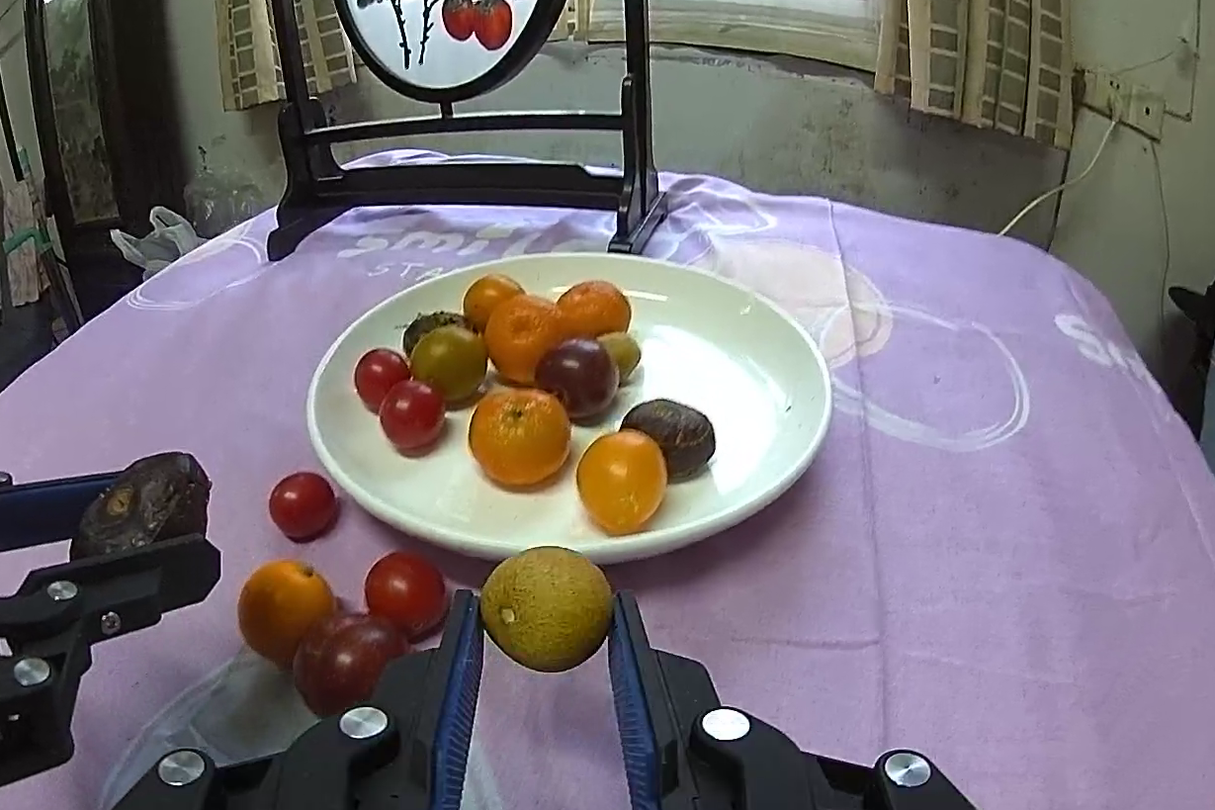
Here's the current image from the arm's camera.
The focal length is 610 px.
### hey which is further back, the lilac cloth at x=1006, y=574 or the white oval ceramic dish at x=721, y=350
the white oval ceramic dish

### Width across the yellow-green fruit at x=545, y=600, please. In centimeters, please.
approx. 2.4 cm

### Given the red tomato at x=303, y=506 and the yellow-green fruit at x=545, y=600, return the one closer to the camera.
the yellow-green fruit

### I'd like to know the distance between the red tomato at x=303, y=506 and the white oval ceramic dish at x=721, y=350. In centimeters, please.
approx. 23.4 cm

